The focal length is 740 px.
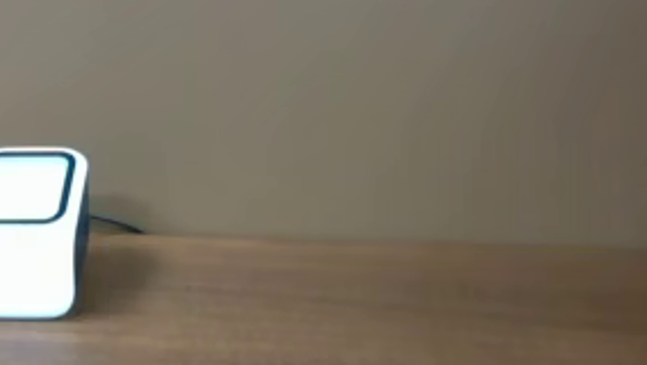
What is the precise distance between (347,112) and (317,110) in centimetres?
2.3

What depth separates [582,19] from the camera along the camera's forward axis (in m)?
0.595

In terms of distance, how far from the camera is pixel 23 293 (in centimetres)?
47.0

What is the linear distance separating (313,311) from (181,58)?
0.222 meters

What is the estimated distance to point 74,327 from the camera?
475mm

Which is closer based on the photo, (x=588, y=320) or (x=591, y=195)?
(x=588, y=320)

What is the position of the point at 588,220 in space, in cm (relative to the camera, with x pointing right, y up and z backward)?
(20.9, -3.3, -65.0)

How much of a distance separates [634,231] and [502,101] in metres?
0.160

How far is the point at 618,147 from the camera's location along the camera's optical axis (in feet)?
2.068

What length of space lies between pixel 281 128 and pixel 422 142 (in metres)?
0.112

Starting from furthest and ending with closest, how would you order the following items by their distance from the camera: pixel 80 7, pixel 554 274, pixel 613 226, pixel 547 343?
1. pixel 613 226
2. pixel 554 274
3. pixel 80 7
4. pixel 547 343

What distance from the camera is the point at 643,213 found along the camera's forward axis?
2.139 ft

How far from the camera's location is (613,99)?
617mm

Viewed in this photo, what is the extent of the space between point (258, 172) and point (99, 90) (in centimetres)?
14.6

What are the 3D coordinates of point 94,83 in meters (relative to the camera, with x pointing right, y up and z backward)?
(-0.184, 0.081, -0.582)

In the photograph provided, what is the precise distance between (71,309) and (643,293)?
0.415 meters

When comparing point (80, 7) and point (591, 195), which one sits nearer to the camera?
point (80, 7)

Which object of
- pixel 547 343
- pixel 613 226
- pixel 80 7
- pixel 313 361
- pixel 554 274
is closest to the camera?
pixel 313 361

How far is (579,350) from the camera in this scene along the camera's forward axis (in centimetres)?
50.2

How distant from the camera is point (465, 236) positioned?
648 mm

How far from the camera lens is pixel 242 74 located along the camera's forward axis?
0.589m

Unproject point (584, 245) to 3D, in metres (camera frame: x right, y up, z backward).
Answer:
(0.210, -0.054, -0.660)

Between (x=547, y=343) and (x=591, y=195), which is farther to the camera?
(x=591, y=195)
